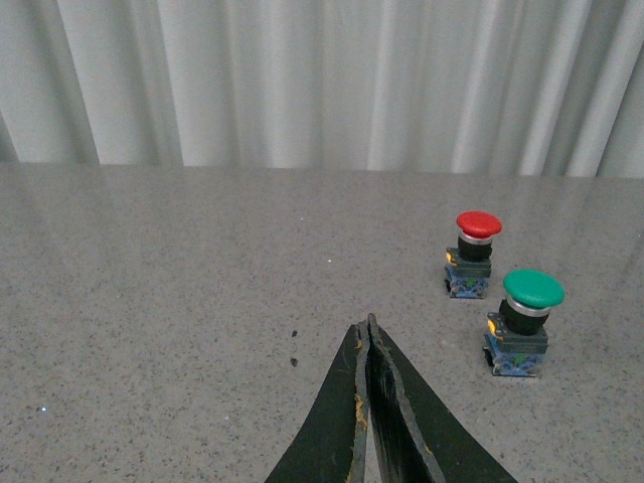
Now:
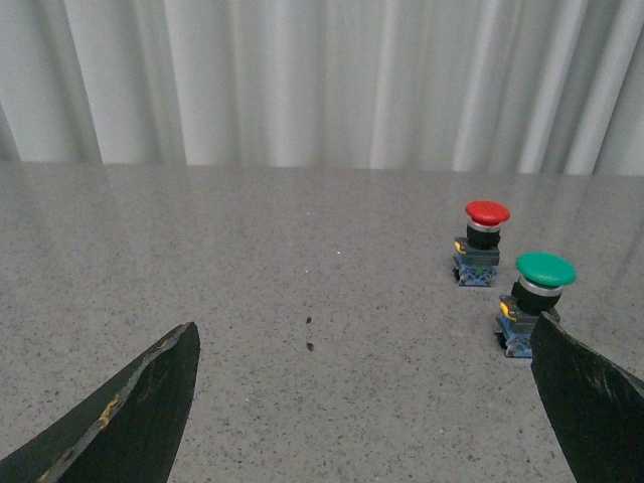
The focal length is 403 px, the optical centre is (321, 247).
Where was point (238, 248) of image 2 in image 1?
[229, 255]
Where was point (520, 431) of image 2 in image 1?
[502, 455]
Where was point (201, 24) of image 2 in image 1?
[196, 24]
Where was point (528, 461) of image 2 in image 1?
out of view
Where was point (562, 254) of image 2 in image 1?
[559, 263]
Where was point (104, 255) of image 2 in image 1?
[94, 262]
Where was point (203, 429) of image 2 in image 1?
[181, 449]
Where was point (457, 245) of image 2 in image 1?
[448, 256]
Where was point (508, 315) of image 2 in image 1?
[495, 334]
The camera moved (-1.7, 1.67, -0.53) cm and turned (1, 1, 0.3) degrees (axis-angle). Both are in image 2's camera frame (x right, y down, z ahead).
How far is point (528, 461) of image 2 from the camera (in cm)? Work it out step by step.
Match in image 1: out of view, so can't triangulate
Estimated depth ≈ 23.1 cm
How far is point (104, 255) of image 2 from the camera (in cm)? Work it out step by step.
Match in image 1: (94, 262)
Lens distortion: small
Without the rotation = (94, 262) rotated by (-1, -1, -0.3) degrees = (85, 270)
Disparity in x = 85 − 104 = -19 px
Pixels from centre = 85 − 321 = -236 px
Depth = (focal length × move right − pixels from centre × move ahead) ÷ disparity = (403 × (-1.7) − (-236) × (-0.53)) ÷ (-19) = (-685.1 − 125.08) ÷ (-19) = -810.18 ÷ (-19) = 42.6 cm
